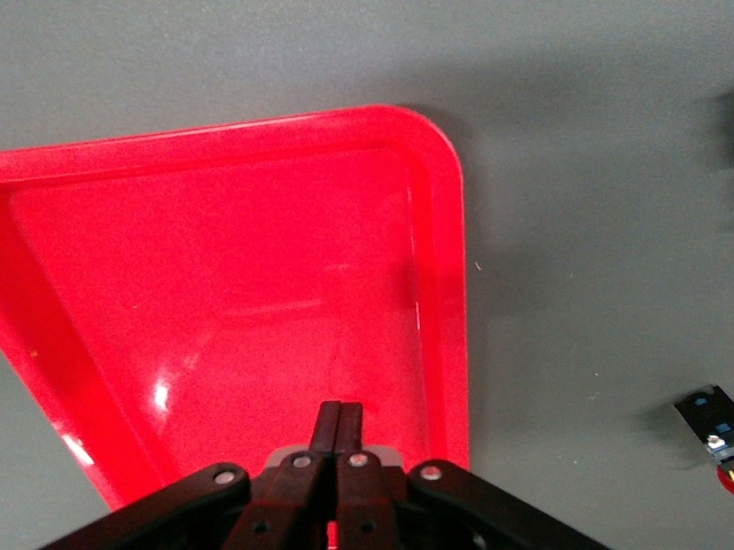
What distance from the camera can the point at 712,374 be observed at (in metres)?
0.280

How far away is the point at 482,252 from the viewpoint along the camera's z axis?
24.4 centimetres

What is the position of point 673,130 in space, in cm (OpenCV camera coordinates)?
(14.4, -7.1, 20.9)

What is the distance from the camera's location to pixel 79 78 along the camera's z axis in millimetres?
207

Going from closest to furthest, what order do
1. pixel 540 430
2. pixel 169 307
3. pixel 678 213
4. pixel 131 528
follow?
1. pixel 131 528
2. pixel 678 213
3. pixel 169 307
4. pixel 540 430

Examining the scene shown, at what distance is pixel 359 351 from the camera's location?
10.97 inches

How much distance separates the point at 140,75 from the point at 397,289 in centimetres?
16.6

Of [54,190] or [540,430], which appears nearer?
[54,190]

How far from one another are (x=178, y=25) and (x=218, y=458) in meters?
0.285

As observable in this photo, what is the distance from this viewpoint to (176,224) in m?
0.239

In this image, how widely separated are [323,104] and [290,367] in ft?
0.532

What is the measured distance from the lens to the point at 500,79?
201mm

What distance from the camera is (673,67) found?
196 mm

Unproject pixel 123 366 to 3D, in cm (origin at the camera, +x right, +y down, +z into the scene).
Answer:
(-16.3, 5.7, 29.1)

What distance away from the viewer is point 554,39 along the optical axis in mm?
192

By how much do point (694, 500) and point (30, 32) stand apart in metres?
0.511

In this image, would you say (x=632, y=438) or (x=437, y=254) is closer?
(x=437, y=254)

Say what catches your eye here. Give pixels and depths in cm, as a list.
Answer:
- red tray [231,253]: 24.8 cm
